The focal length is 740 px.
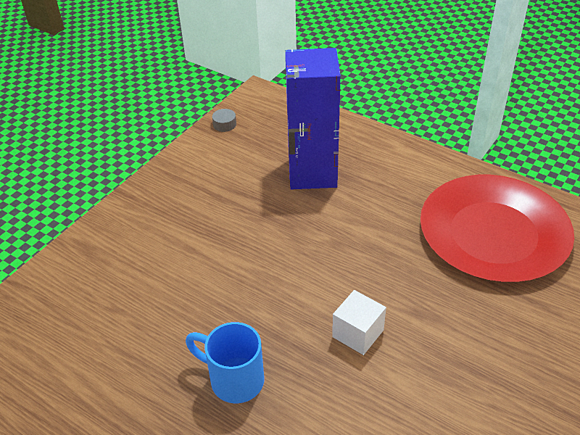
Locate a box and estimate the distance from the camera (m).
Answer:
[313,117], 1.090 m

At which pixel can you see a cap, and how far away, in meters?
(224, 119), 1.294 meters

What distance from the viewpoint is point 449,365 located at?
95.0 cm

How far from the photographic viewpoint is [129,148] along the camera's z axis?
271.0 centimetres

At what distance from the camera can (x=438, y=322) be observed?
0.998 m

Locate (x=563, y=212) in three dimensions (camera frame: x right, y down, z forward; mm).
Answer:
(412, -8, 1113)

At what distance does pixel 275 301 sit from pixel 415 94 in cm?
203.2

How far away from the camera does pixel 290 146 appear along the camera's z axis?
1.129m

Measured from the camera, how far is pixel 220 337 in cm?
92.0

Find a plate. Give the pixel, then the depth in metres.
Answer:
(497,228), 1.115 metres

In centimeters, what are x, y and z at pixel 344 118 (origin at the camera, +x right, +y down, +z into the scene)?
(9.8, -17.7, 132.1)

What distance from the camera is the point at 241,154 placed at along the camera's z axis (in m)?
1.257

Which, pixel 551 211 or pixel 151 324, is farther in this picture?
pixel 551 211

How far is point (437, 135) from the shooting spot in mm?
2722

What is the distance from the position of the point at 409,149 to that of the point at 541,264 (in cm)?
31.5

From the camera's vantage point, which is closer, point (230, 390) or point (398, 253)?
point (230, 390)

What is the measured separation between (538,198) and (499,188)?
0.200 feet

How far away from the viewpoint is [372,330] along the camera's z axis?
950 mm

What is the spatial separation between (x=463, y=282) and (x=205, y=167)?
466mm

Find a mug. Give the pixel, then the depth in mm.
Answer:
[231, 352], 952 mm

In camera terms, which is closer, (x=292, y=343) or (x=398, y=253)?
(x=292, y=343)
